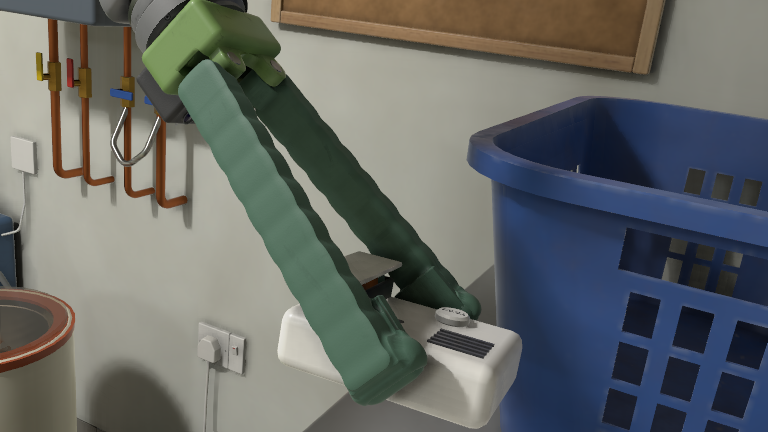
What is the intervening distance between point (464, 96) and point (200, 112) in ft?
2.72

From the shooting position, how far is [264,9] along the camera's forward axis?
1.30 m

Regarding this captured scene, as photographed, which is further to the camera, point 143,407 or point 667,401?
point 143,407

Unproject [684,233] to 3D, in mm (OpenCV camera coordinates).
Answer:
(193, 11, 453)

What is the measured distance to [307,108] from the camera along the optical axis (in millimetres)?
439

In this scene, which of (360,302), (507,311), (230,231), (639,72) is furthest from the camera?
(230,231)

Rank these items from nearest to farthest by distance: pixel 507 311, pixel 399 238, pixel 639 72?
1. pixel 399 238
2. pixel 507 311
3. pixel 639 72

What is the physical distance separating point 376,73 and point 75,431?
92.8 centimetres

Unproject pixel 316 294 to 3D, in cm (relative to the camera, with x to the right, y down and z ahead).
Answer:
(-3.3, 3.8, 34.0)

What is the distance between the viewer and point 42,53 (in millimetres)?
1592

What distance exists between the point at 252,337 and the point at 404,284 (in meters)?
1.11

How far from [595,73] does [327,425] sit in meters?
0.69

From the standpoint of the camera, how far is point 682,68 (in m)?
1.00

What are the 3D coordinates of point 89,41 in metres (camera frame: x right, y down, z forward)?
(-0.636, -0.377, 1.518)

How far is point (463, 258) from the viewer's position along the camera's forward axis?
48.32 inches

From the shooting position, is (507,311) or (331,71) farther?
(331,71)

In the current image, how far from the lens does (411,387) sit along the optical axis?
0.35 metres

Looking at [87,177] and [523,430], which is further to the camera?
[87,177]

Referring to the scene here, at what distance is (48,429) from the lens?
4.247 feet

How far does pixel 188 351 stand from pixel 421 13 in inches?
36.45

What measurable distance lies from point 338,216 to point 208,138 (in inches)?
37.53

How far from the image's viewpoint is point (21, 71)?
1.64 metres

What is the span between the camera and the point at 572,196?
460 mm
